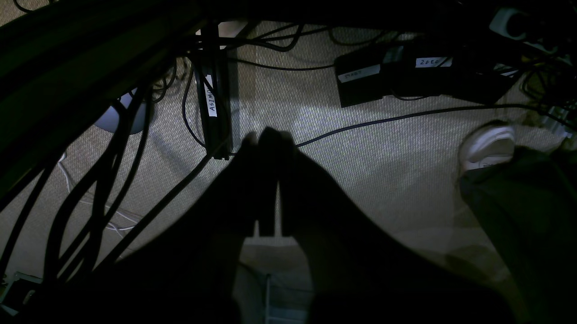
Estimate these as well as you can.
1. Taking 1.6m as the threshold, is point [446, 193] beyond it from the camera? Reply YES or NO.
NO
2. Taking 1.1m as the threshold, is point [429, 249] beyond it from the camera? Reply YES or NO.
NO
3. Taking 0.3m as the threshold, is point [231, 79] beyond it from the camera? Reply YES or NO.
YES
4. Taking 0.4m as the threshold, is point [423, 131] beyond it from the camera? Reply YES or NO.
YES
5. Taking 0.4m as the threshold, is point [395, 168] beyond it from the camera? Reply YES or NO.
YES
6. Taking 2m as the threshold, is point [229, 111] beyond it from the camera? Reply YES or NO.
NO
